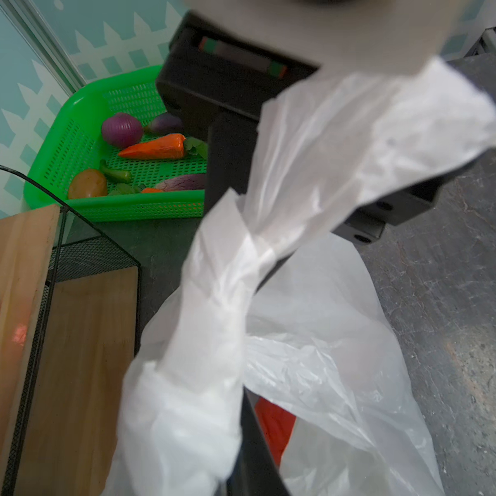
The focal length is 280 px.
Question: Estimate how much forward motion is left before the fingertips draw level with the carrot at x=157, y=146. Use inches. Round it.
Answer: I'd say 17 inches.

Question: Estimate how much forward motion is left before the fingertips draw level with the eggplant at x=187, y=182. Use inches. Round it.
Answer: I'd say 14 inches.

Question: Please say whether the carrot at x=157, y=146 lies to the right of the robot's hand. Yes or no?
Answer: no

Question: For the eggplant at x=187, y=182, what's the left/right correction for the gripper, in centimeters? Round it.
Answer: Close to 4 centimeters left.

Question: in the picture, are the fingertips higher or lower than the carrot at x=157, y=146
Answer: In the picture, the fingertips appear lower than the carrot at x=157, y=146.

